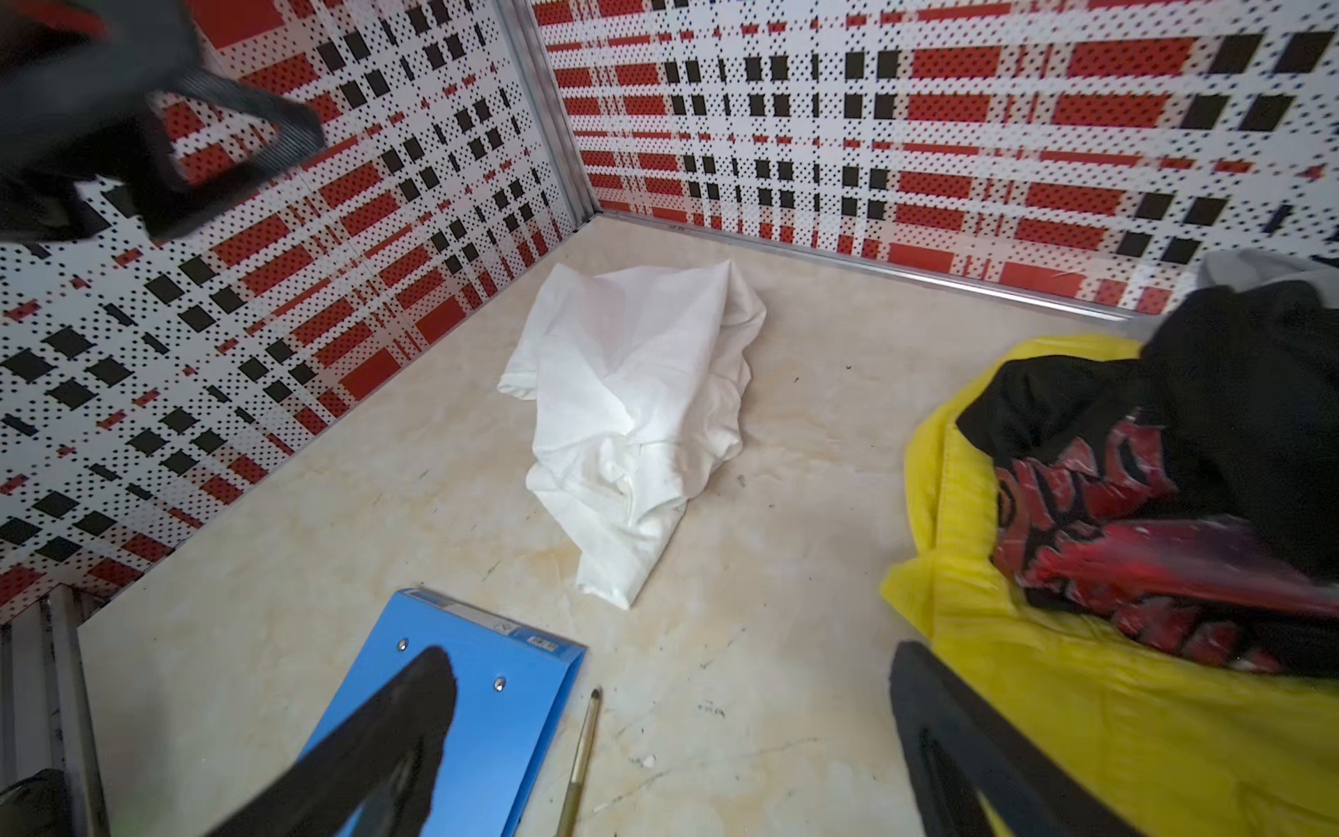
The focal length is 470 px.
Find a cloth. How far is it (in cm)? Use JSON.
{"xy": [630, 367], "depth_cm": 35.9}
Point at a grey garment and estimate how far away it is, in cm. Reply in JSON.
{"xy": [1224, 263], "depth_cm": 37.5}
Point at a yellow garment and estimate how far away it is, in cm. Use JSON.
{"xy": [1201, 748], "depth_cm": 17.8}
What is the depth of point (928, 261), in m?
0.530
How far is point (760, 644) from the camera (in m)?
0.300
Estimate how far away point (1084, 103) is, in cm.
36.8
